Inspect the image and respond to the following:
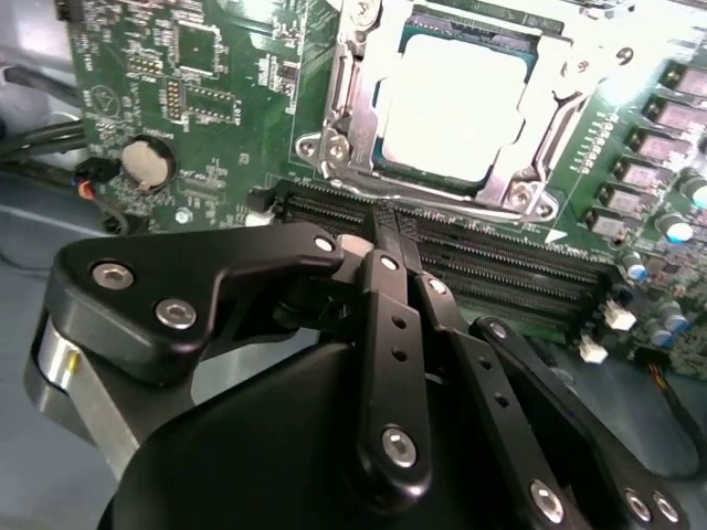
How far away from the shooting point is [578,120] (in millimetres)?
147

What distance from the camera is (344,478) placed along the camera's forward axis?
0.06 meters

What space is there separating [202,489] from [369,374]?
3.1cm

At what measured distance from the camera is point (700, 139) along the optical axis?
14.3 cm

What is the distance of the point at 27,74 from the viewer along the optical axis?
190 mm

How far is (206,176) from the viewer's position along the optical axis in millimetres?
186

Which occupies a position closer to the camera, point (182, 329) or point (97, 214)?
point (182, 329)

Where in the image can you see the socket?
(330,142)

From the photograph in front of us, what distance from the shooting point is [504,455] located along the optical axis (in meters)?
0.07

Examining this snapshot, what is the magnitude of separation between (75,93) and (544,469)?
22.2 cm

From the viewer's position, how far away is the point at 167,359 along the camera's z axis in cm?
6.7

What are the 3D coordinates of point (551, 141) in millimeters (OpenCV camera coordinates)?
(69, -41, 149)

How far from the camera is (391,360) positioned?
0.259ft

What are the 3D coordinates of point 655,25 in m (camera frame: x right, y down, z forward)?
(0.090, -0.070, 0.128)

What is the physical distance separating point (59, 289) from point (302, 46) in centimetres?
11.7

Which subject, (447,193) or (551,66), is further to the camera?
(447,193)

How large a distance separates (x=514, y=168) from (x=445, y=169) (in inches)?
0.93
